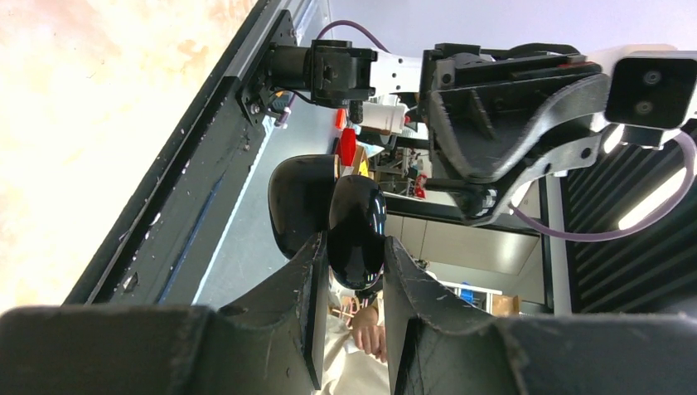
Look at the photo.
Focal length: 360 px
sensor-to-surface at (597,226) distance (millimeters): 3561
farther object (the surface at (452,300) | the surface at (481,76)): surface at (481,76)
Distance (the surface at (598,292), the surface at (597,226)) (millimeters): 661
less depth (the surface at (155,211) vs the surface at (423,227)): surface at (155,211)
depth of the surface at (598,292) (millimeters): 3371
depth reading for the surface at (336,46) (millimeters): 482
